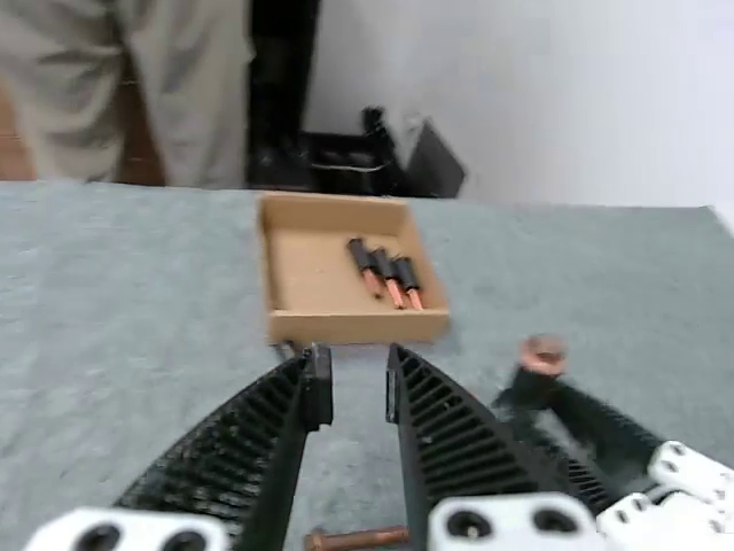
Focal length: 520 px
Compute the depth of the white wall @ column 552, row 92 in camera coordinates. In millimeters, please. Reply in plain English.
The depth of the white wall @ column 552, row 92 is 1039 millimeters.

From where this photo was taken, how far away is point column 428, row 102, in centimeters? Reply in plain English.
From where the picture was taken, point column 428, row 102 is about 156.0 centimeters away.

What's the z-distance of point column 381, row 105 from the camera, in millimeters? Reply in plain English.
In camera coordinates, point column 381, row 105 has a depth of 1822 millimeters.

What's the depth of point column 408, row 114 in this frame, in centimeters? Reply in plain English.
In this image, the depth of point column 408, row 114 is roughly 169.3 centimeters.

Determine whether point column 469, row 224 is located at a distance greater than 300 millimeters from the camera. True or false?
true

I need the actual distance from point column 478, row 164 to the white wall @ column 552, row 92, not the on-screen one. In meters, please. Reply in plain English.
Straight-line distance, point column 478, row 164 to the white wall @ column 552, row 92: 0.291 meters.

